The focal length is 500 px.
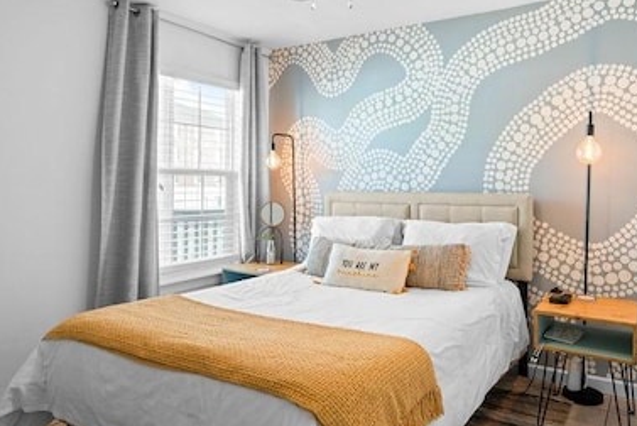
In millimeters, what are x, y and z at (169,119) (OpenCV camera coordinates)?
(-1149, -745, 4025)

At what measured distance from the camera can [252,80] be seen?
4.43 meters

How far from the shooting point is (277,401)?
165 centimetres

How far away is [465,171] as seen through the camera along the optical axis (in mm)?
3596

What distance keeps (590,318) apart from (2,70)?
11.6ft

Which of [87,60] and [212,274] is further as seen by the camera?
[212,274]

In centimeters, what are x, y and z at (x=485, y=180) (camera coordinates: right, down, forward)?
(121, -24, 351)

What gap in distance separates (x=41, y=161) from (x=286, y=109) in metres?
2.09

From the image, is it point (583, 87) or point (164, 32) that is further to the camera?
point (164, 32)

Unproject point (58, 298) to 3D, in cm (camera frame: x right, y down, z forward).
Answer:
(-161, 52, 336)

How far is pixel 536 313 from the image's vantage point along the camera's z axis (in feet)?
9.12

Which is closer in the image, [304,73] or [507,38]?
[507,38]

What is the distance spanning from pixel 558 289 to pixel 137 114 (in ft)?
9.86

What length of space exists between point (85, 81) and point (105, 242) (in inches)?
41.6

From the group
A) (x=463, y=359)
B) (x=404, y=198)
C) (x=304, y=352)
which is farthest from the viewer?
(x=404, y=198)

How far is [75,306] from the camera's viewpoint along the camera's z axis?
11.4ft

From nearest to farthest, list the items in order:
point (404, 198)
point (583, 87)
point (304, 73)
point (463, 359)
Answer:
1. point (463, 359)
2. point (583, 87)
3. point (404, 198)
4. point (304, 73)

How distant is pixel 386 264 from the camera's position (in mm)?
2980

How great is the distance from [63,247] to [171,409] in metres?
1.87

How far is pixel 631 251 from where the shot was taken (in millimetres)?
2968

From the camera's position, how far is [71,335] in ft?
7.60

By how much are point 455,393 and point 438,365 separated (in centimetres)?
19

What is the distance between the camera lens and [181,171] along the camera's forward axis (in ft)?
13.5
